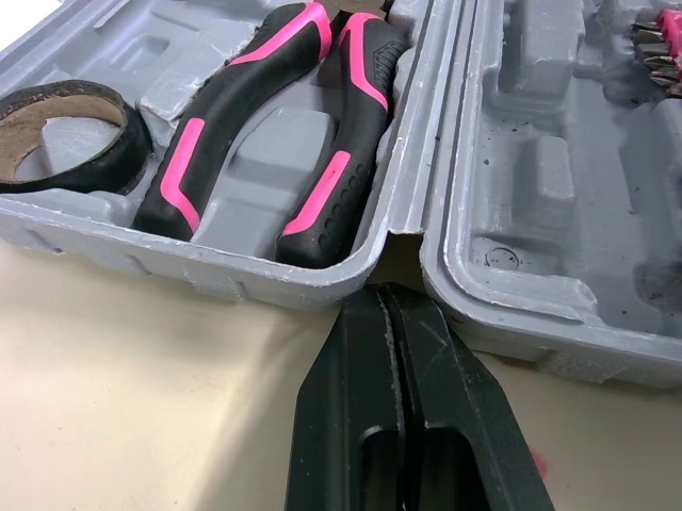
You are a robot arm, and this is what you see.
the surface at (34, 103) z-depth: 110mm
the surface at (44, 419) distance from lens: 90mm
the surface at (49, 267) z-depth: 108mm
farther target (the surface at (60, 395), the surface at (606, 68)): the surface at (606, 68)
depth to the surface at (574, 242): 101mm
